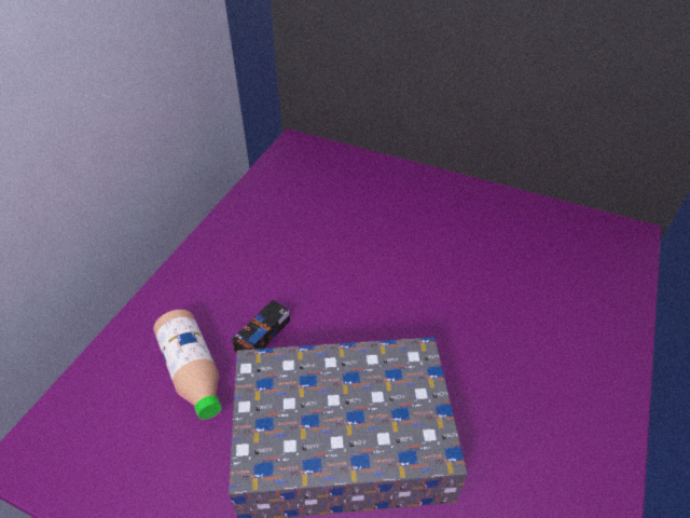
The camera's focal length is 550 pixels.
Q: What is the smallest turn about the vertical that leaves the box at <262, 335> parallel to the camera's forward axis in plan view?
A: About 35 degrees
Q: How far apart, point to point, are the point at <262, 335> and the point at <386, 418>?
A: About 226 mm
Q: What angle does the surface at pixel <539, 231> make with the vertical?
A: About 90 degrees
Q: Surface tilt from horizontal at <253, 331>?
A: About 0 degrees
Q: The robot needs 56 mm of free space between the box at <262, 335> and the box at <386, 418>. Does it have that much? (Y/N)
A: N
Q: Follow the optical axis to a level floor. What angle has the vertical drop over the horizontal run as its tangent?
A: About 46 degrees
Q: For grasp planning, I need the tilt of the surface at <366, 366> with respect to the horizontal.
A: About 0 degrees
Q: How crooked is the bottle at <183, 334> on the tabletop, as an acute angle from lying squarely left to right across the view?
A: About 62 degrees
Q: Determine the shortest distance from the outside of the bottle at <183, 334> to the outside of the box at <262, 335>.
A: About 33 mm
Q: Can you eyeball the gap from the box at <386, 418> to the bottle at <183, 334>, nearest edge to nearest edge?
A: About 24 mm
